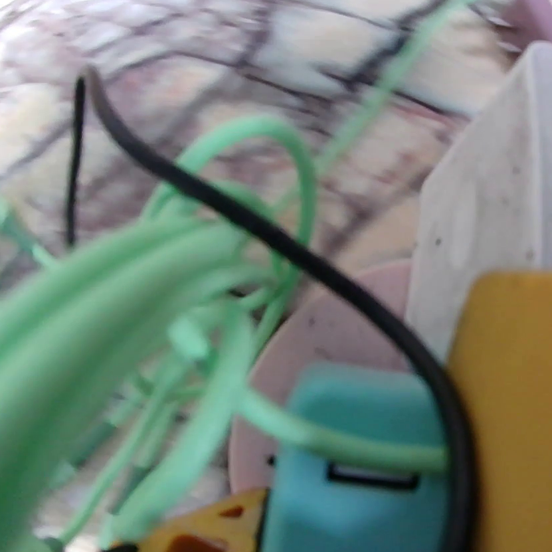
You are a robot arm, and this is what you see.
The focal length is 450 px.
Would the white block plug seen at (524, 194) sit on the right once the photo is rotated through 180 degrees?
no
With x increasing toward the image's left edge, which of the white block plug seen at (524, 194) or the teal plug seen at (351, 491) has the smaller x?
the white block plug
Suppose a depth sensor read the pink socket seen at (326, 332) as exactly as far away as the teal plug seen at (351, 491), and the reading for the teal plug seen at (351, 491) was accurate. Was the reading for the pink socket seen at (326, 332) too low or too high?
too low
Would it be correct to say the pink socket seen at (326, 332) sits farther from the lens than the white block plug seen at (524, 194)?
yes
